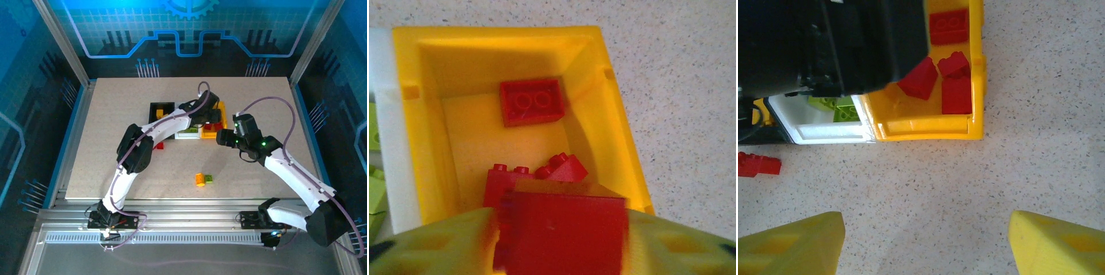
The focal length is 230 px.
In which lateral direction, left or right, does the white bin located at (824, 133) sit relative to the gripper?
Left.
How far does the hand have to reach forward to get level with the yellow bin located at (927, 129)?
Around 5.9 inches.
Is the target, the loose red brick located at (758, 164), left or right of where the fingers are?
Left.
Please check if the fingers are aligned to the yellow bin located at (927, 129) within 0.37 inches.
No.
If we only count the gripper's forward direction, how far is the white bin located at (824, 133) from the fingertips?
Around 7.2 inches.
